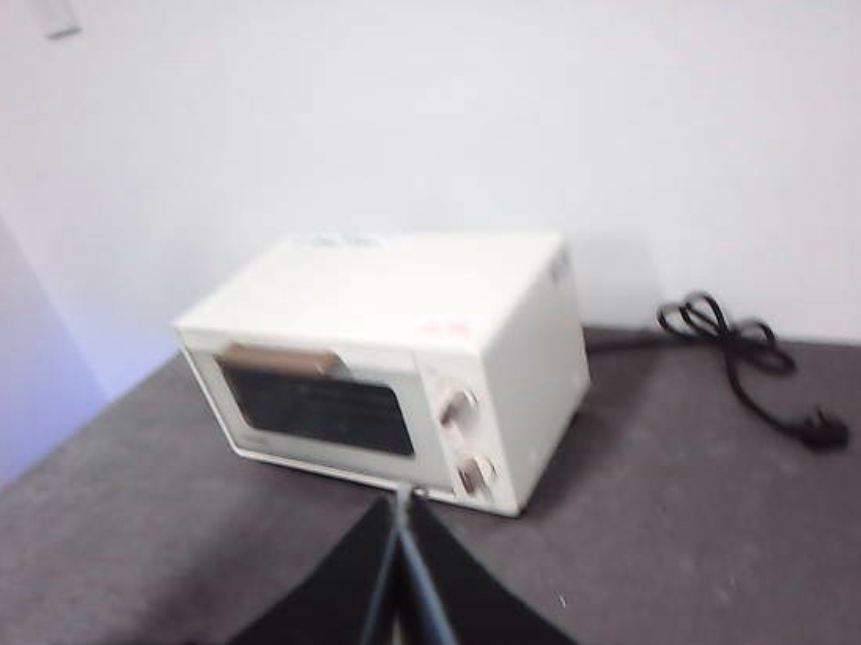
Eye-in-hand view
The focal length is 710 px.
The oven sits 59.5cm from the camera.
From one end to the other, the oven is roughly 42.0cm.
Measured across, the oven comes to 26.7cm.
